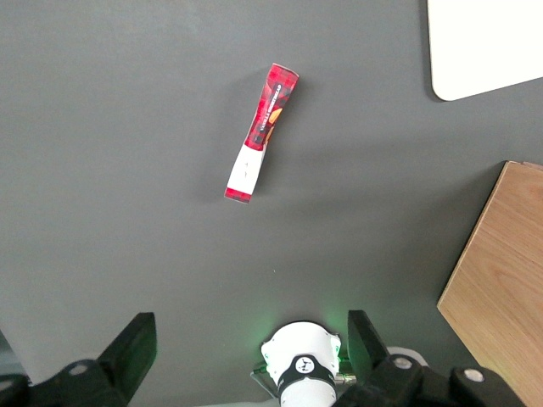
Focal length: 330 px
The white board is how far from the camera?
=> 537 millimeters.
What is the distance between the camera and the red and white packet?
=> 460 millimeters.
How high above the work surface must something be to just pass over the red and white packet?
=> 96 millimeters.
